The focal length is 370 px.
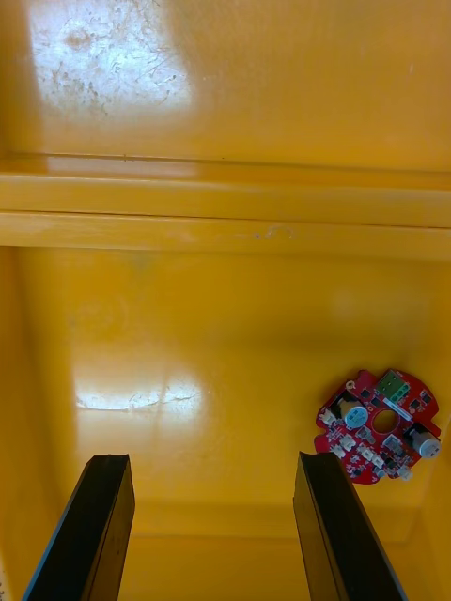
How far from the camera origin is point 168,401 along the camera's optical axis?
262mm

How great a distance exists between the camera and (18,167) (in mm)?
161

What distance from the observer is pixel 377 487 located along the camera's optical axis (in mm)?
292

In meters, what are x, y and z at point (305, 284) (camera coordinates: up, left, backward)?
(0.005, -0.055, -0.230)

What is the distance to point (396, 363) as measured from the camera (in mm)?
250

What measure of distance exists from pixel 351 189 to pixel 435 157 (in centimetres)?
9.2

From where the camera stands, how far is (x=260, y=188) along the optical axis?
149mm

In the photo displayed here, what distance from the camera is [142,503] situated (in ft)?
0.99

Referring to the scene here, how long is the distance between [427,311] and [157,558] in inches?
11.44

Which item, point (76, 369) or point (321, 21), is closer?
point (321, 21)

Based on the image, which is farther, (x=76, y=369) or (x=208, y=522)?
(x=208, y=522)

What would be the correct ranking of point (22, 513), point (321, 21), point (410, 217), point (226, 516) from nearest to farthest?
point (410, 217), point (321, 21), point (22, 513), point (226, 516)

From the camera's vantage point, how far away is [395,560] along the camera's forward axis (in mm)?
312

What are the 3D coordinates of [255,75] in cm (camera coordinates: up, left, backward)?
(11.2, -2.0, -18.9)

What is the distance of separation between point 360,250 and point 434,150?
9.5 centimetres

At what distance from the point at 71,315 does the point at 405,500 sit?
0.979 feet

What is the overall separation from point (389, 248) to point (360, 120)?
0.08 m

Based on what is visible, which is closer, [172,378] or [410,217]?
[410,217]

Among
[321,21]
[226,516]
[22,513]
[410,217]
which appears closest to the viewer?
[410,217]

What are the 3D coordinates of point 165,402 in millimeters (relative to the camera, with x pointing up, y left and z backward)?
(-79, 36, -263)

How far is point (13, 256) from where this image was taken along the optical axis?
0.728 ft

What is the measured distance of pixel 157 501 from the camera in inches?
11.79

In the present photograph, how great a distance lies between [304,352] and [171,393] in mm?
97
